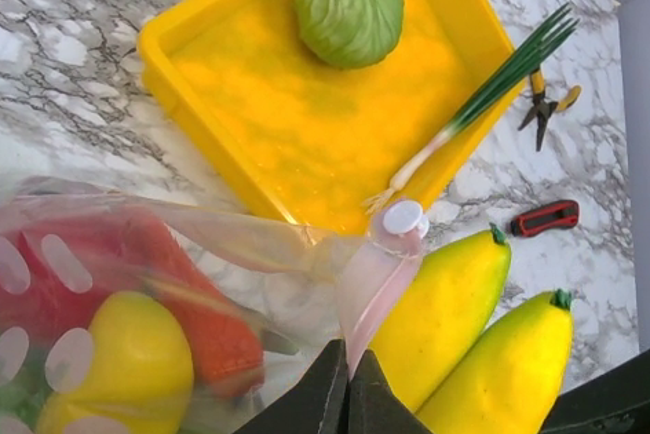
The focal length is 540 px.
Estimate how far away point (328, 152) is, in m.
0.51
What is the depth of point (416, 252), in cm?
15.6
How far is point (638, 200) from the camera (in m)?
0.89
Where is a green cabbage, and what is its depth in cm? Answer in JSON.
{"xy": [347, 3], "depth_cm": 44.1}
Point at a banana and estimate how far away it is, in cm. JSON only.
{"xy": [488, 409], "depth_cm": 15.1}
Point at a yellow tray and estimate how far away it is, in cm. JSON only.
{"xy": [307, 138], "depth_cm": 49.8}
